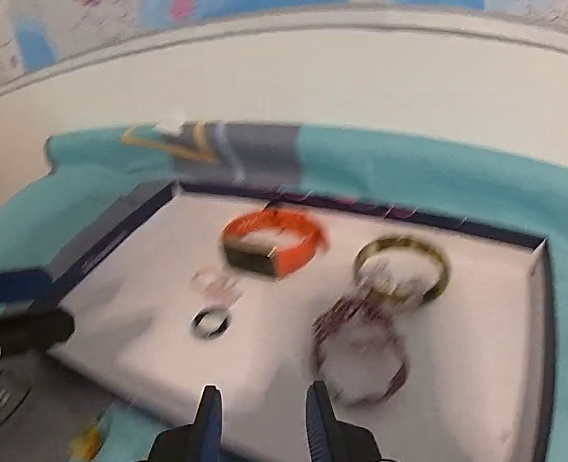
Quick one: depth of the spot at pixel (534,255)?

0.227 m.

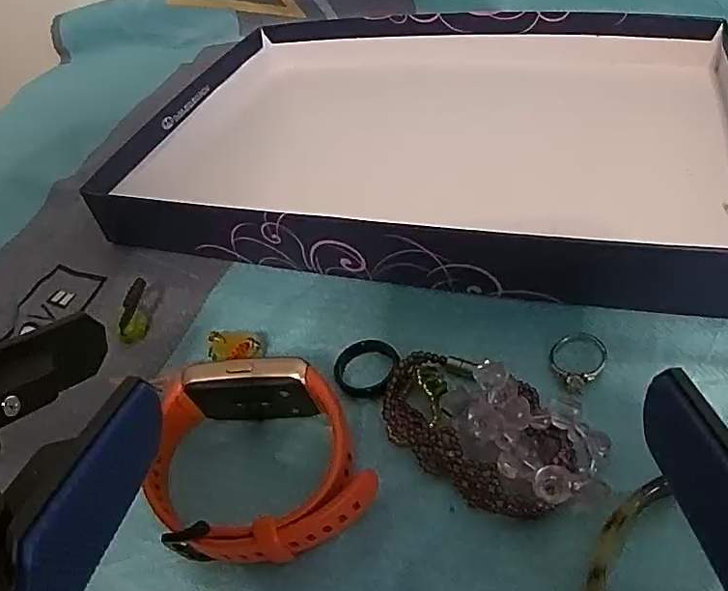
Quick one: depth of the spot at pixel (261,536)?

0.145 m.

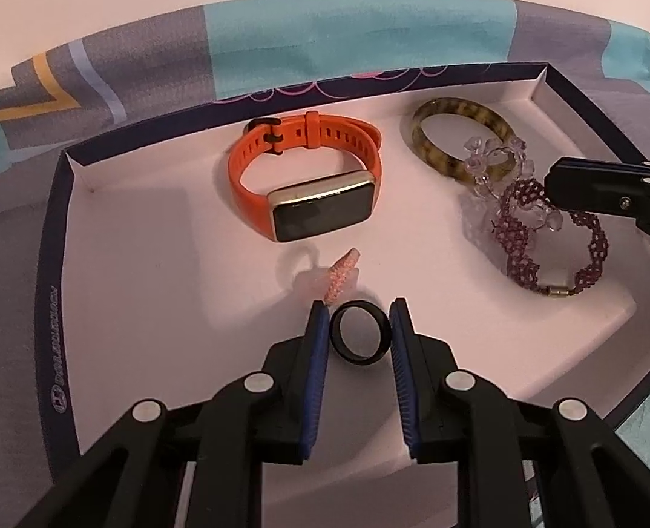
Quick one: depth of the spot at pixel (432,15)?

0.222 m.

